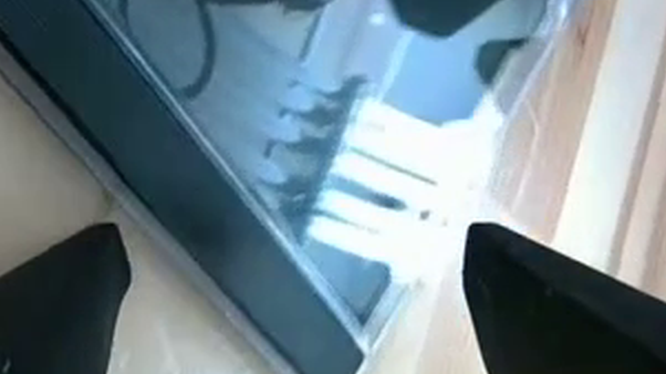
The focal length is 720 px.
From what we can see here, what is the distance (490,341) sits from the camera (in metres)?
0.102

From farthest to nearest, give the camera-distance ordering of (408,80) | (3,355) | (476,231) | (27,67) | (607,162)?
1. (607,162)
2. (408,80)
3. (476,231)
4. (27,67)
5. (3,355)

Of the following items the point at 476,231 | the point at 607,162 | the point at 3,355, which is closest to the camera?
the point at 3,355

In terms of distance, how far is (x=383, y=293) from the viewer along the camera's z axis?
146 mm

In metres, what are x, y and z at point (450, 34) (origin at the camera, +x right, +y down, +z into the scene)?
(0.024, -0.032, 0.153)

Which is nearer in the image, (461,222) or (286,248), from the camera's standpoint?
(286,248)

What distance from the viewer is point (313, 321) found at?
128 mm

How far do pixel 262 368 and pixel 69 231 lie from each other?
0.148ft

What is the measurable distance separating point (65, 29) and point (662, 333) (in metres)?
0.077

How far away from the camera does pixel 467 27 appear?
0.157 metres

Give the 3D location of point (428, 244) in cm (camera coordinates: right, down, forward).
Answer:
(1.9, 1.2, 15.5)

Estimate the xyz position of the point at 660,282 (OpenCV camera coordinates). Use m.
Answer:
(0.107, 0.031, 0.258)

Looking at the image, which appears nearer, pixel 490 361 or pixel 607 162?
pixel 490 361

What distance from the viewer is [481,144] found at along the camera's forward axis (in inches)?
6.54

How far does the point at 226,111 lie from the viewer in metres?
0.113

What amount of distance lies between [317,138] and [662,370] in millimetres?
71

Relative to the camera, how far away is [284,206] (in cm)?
12.3

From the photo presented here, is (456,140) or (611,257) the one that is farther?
(611,257)

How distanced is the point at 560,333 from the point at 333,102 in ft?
0.197

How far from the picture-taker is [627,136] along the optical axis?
0.751 feet

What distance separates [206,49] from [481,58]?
2.95 inches

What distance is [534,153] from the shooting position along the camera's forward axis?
0.189 meters
